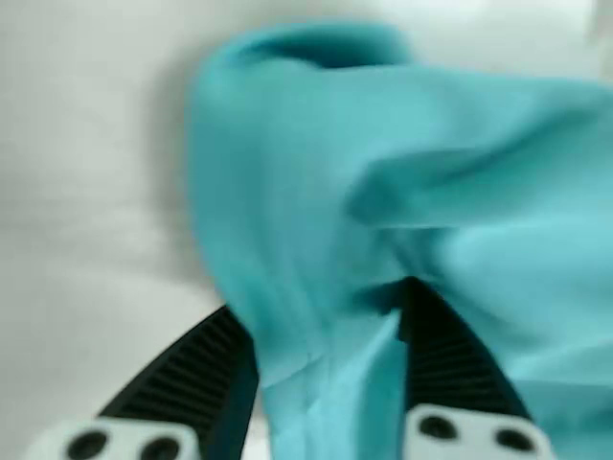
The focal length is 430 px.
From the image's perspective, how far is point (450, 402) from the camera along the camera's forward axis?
8.3cm

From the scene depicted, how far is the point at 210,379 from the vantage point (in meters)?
0.091

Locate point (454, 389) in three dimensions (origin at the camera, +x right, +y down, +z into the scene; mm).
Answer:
(29, 32, 86)

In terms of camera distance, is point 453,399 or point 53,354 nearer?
point 453,399

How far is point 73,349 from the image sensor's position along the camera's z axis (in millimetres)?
128

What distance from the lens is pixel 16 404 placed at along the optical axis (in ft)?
0.457

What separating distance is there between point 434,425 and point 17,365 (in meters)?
0.120

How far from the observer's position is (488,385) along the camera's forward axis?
0.283ft

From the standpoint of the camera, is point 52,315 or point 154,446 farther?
point 52,315

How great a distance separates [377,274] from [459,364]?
4.1 cm

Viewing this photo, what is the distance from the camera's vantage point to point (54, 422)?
146 millimetres

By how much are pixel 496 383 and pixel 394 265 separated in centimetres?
4.9

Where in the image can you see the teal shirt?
(383, 144)

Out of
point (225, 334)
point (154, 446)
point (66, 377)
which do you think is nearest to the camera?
point (154, 446)

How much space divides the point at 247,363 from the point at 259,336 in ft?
0.060

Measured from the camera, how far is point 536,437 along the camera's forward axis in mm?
72

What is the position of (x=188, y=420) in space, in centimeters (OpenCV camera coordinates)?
(-2.2, 3.5, 8.1)

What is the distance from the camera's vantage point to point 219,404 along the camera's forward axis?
8.5 cm
